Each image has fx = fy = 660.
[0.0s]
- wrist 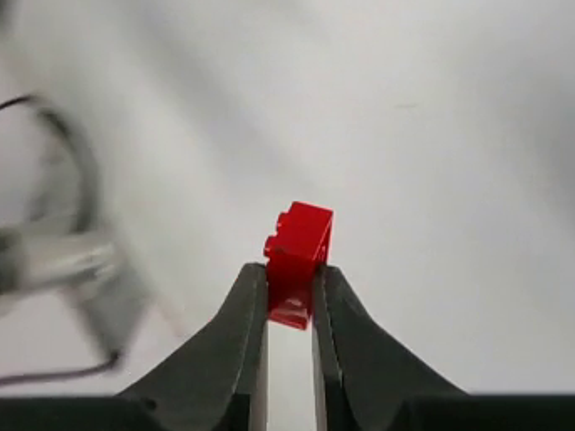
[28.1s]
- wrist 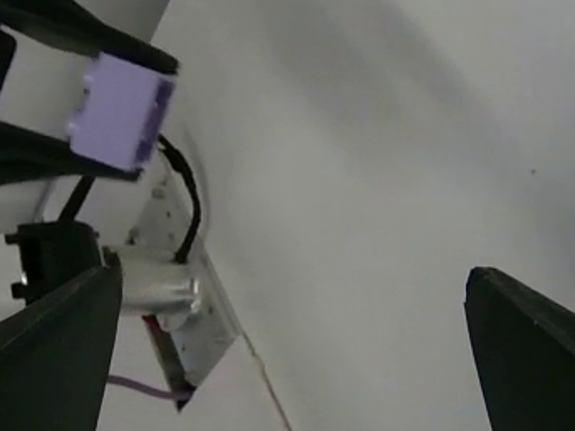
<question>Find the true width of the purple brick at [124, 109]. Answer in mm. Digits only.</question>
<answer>25</answer>
